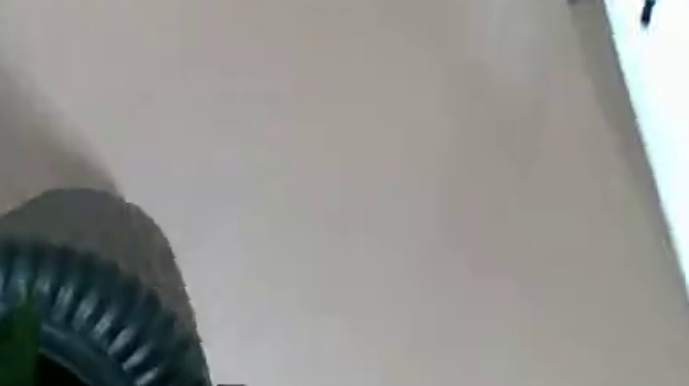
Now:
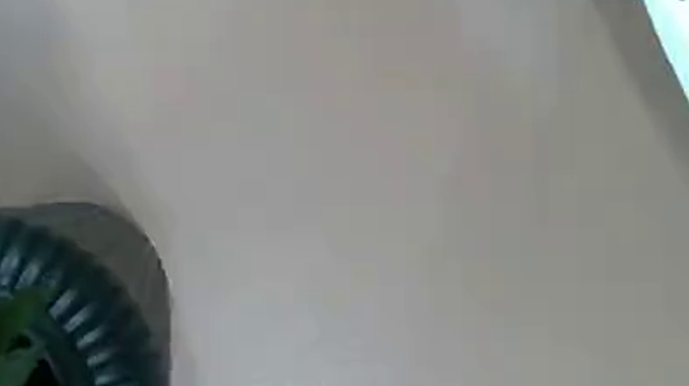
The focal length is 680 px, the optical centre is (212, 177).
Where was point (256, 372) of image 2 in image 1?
[287, 327]
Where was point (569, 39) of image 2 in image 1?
[550, 50]
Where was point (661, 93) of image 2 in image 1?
[615, 98]
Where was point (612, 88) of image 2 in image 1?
[579, 93]
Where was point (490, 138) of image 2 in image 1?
[483, 132]
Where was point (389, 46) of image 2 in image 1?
[409, 49]
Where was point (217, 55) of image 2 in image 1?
[267, 50]
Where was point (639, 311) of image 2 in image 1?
[581, 276]
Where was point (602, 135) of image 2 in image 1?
[568, 132]
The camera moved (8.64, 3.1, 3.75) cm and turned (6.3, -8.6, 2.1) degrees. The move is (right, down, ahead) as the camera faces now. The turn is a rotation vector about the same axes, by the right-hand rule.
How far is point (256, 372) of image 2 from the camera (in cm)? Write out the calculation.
Match in image 1: (287, 327)
Lens distortion: small
With the camera's turn undone = (287, 327) rotated by (-6.3, 8.6, -2.1) degrees = (404, 409)
Parallax in x = 404 - 256 = 148 px
Pixels from centre = 404 - 212 = 192 px
Depth = (focal length · move right - pixels from centre · move ahead) / parallax = (680 · 8.64 - 192 · 3.75) / 148 = (5875.2 - 720) / 148 = 5155.2 / 148 = 34.8 cm
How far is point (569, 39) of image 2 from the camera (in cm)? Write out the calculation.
Match in image 1: (550, 50)
Lens distortion: small
With the camera's turn undone = (550, 50) rotated by (-6.3, 8.6, -2.1) degrees = (678, 103)
Parallax in x = 678 - 569 = 109 px
Pixels from centre = 678 - 212 = 466 px
Depth = (focal length · move right - pixels from centre · move ahead) / parallax = (680 · 8.64 - 466 · 3.75) / 109 = (5875.2 - 1747.5) / 109 = 4127.7 / 109 = 37.9 cm
